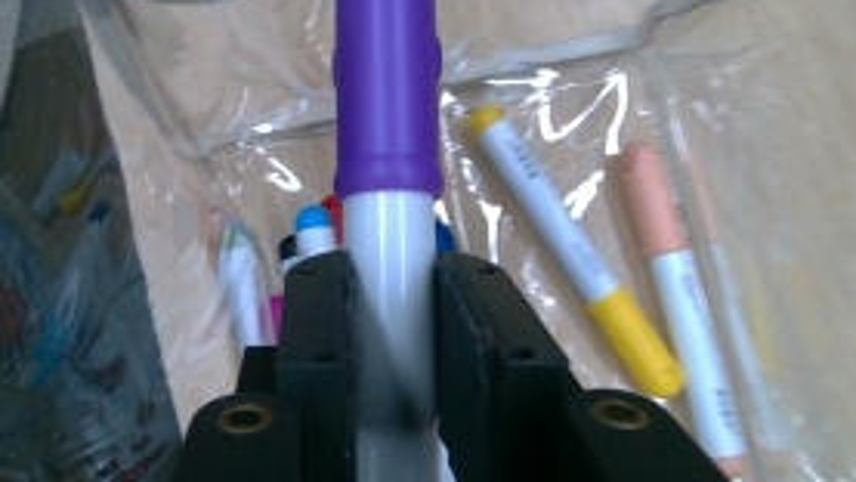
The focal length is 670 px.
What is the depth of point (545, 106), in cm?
28.6
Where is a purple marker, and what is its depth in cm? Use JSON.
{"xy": [384, 54], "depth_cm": 9.4}
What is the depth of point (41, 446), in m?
0.29
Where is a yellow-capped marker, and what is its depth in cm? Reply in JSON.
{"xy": [619, 313], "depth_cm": 25.8}
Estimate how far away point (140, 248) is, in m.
0.28
